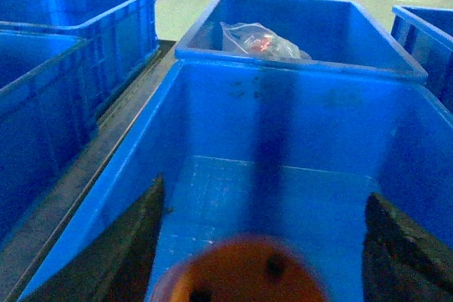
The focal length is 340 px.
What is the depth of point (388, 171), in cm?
46.3
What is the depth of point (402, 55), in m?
0.51
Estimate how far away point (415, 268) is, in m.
0.07
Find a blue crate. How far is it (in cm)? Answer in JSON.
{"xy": [343, 39], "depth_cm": 84.5}
